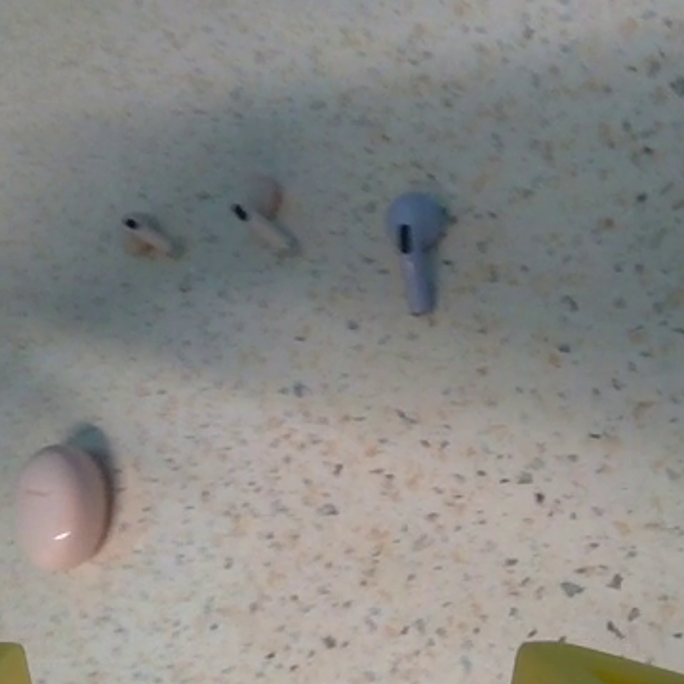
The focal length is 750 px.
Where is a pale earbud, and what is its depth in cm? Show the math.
Position in the image: (418, 221)
Edge pixels: (417, 193), (417, 313)
Span in the image = 313 − 193 = 120 px
Physical span ≈ 3.2 cm
Distance from the camera = focal length × physical span ÷ span in the image = 750 × 3.2 ÷ 120 = 20.0 cm
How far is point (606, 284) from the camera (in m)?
0.169
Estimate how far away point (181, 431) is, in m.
0.266
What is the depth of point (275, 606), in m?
0.224
